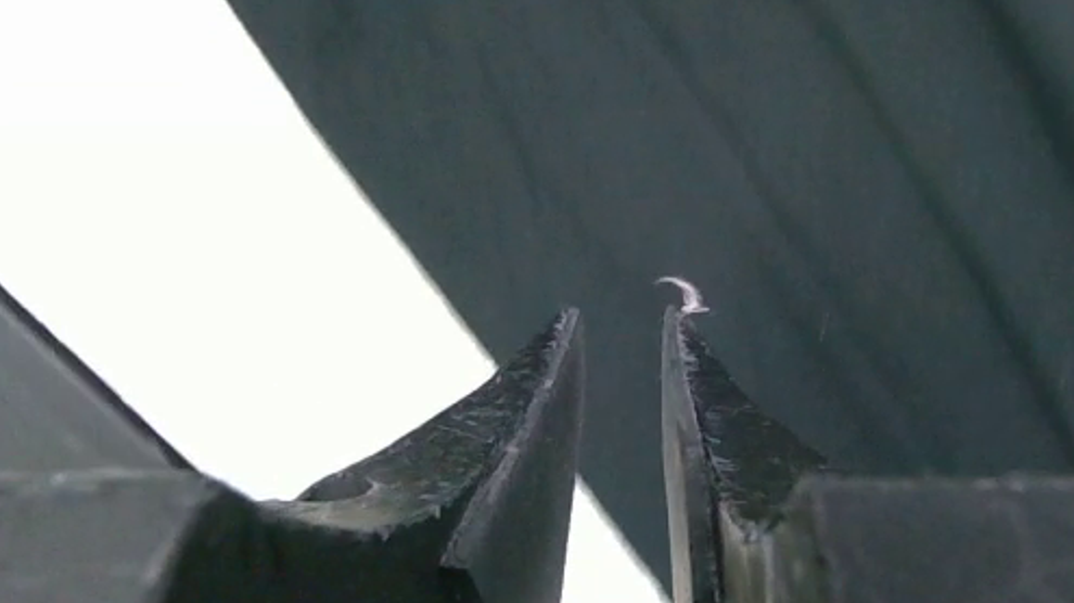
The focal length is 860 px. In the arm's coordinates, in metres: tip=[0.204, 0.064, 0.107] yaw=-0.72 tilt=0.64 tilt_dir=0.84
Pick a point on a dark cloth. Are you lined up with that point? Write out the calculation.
Dark cloth: pixel (901, 29)
Going straight down, the gripper lands at: (634, 208)
Gap right in the image: about 0.071 m
Gap up in the image: about 0.051 m
Image right, in the arm's axes = (cos(yaw), sin(yaw)) = (cos(-0.72), sin(-0.72)) = (0.752, -0.659)
Image up, in the arm's axes = (-sin(yaw), cos(yaw)) = (0.659, 0.752)
Move = gap right * image right + gap up * image up = 0.071 * (0.752, -0.659) + 0.051 * (0.659, 0.752) = (0.087, -0.008) m
Target = tip + move = (0.204, 0.064) + (0.087, -0.008) = (0.291, 0.056) m
Length of the move = sqrt(0.087^2 + (-0.008)^2) = 0.087 m
Lined up (within 0.02 m)? 0.087 >= 0.02, so no
